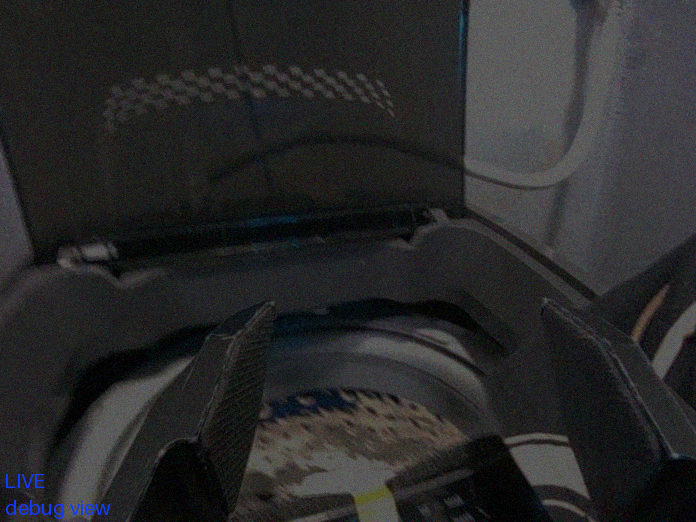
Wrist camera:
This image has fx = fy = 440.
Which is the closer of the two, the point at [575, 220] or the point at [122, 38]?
The point at [122, 38]
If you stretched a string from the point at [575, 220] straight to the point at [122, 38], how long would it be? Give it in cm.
71.0 centimeters
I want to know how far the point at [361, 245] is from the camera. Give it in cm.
45.8 centimeters
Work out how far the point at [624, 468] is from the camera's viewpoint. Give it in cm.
7.3 centimeters
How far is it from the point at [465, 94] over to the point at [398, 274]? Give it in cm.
20.1 centimeters
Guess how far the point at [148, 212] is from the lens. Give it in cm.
41.8 centimeters
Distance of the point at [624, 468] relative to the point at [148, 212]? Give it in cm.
42.5 centimeters
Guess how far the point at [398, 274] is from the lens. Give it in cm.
47.7 centimeters
